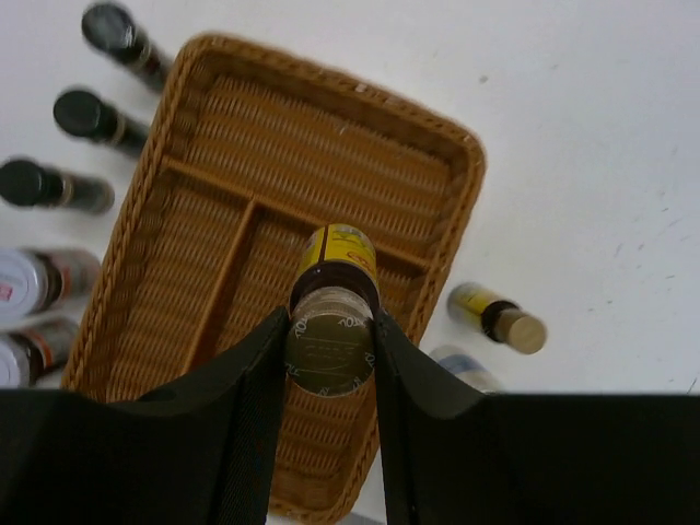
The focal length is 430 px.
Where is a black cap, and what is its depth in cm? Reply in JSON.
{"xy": [27, 183], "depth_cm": 33.4}
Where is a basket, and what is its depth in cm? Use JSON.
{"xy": [270, 147], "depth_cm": 43.3}
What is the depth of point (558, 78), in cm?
43.8
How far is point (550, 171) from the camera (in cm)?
44.4
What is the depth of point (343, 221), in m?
0.438
